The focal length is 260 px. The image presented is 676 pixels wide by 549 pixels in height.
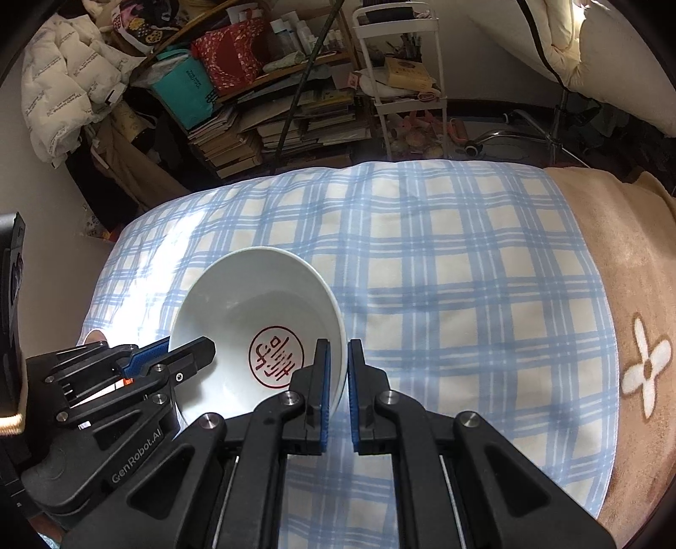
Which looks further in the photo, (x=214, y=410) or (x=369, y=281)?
(x=369, y=281)

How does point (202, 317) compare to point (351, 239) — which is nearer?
point (202, 317)

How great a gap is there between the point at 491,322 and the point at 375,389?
5.15 inches

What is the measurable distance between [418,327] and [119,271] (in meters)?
0.51

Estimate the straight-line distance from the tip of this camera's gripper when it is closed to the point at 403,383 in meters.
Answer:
0.07

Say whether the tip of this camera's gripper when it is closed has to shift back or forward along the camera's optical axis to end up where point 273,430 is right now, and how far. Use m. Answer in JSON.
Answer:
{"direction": "back", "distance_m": 0.068}

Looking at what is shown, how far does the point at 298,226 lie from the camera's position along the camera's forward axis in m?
0.27

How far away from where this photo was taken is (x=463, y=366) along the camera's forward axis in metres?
0.16

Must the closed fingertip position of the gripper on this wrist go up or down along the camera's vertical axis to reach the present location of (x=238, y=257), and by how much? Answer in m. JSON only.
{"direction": "up", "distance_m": 0.050}

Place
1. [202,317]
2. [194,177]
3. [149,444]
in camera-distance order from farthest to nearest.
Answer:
1. [194,177]
2. [202,317]
3. [149,444]

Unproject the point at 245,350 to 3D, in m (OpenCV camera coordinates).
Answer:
(-0.062, 0.047, 0.165)

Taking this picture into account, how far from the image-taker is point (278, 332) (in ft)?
0.54

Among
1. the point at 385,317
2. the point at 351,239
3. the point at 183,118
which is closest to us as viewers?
the point at 385,317

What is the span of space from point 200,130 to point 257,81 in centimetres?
29.1

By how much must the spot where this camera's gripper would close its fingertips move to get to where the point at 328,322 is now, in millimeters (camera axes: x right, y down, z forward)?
(-5, -15, 3)

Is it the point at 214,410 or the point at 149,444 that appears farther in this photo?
the point at 214,410

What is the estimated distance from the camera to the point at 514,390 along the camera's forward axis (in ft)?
0.46

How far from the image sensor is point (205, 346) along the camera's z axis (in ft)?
0.48

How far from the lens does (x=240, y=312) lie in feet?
0.54

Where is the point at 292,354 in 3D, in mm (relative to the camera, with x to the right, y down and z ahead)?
(-28, 47, 159)

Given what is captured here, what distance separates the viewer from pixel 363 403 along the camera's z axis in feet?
0.25

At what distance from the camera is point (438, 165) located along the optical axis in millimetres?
270

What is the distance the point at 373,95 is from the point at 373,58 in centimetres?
22.5

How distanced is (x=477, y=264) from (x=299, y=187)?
21.6 cm

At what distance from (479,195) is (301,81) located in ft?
2.23

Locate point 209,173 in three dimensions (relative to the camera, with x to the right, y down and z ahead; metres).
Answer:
(-0.563, -0.470, 0.985)

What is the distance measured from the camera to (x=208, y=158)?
897mm
